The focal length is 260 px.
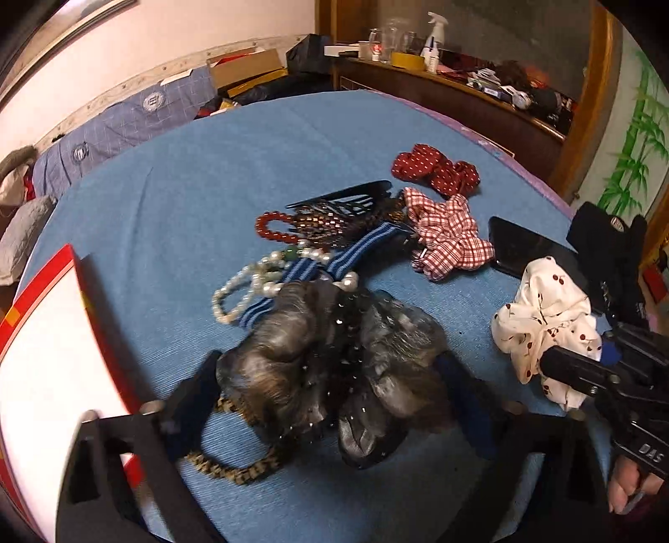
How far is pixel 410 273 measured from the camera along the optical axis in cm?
18.8

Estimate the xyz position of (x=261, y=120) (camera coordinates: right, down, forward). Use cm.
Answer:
(-13.4, -30.1, 40.7)

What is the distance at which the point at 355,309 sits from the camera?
11.9 centimetres

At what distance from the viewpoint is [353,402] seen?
3.74 inches

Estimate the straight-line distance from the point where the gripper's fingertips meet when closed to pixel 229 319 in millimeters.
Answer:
75

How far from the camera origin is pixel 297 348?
99 mm

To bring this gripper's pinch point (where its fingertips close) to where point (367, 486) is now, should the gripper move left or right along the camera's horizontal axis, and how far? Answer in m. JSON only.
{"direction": "right", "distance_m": 0.019}

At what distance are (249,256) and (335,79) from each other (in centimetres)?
141.6

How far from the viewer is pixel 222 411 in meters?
0.13

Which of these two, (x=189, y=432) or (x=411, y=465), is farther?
(x=411, y=465)

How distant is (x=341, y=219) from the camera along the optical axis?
17.5 cm

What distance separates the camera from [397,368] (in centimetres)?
9.0

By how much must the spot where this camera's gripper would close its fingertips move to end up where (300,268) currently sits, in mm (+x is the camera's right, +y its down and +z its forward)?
(-20, -42, 33)

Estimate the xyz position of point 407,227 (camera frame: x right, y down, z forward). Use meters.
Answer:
(0.055, -0.037, 0.180)

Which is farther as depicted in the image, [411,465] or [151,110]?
[151,110]

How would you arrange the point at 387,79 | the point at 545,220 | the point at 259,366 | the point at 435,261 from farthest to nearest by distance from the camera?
the point at 387,79 > the point at 545,220 > the point at 435,261 > the point at 259,366

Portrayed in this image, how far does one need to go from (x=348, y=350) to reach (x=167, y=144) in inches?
20.33

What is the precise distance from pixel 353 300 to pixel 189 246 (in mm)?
166

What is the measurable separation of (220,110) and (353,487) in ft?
4.16

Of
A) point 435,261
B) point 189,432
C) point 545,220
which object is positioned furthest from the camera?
point 545,220

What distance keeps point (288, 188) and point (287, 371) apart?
211mm

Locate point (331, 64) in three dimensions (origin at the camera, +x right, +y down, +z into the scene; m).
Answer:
(-0.006, -1.187, 1.056)

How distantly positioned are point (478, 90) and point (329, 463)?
76.9cm

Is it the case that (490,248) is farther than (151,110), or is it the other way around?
(151,110)

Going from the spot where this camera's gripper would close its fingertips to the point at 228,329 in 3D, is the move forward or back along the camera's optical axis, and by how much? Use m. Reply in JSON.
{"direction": "forward", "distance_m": 0.028}

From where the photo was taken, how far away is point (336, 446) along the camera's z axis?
0.388 feet

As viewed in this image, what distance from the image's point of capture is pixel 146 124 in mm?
974
